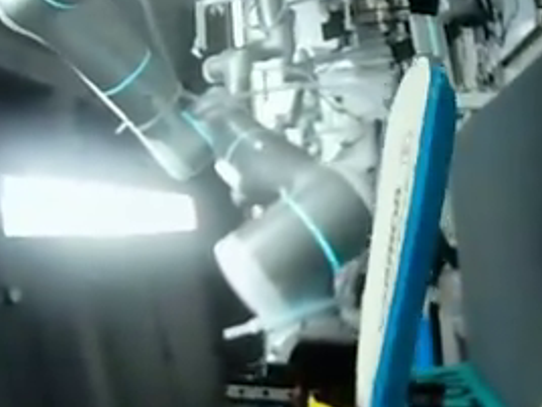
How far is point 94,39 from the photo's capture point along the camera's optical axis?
1.695 ft

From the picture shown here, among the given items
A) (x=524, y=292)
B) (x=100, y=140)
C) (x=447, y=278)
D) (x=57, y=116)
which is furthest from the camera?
(x=100, y=140)

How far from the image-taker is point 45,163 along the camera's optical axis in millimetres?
2520

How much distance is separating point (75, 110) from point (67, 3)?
2684 millimetres

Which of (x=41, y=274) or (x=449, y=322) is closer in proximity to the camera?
(x=449, y=322)

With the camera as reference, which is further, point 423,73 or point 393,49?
point 393,49

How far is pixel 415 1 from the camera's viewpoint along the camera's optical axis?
2.087 m

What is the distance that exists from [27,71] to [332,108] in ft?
9.749

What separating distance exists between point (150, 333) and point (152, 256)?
2.209 ft

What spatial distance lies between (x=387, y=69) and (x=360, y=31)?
56.0cm

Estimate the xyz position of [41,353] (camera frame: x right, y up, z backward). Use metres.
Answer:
(-1.428, -0.807, -2.219)

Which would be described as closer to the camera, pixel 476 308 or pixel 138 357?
pixel 476 308

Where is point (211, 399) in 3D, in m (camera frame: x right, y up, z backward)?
(-0.688, -2.061, -4.215)

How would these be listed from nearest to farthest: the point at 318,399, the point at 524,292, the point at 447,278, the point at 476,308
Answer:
the point at 318,399
the point at 524,292
the point at 476,308
the point at 447,278

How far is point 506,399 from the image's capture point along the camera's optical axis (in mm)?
430

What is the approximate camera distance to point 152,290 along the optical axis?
3569mm

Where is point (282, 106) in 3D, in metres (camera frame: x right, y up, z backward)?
(0.050, 0.538, -2.320)

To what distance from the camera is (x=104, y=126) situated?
10.387 ft

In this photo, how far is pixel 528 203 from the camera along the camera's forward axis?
34.9cm

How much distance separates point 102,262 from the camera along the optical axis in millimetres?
2996

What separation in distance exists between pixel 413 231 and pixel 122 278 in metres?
3.362

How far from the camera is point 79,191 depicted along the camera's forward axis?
2141 mm

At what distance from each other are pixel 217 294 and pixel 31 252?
8.984 ft
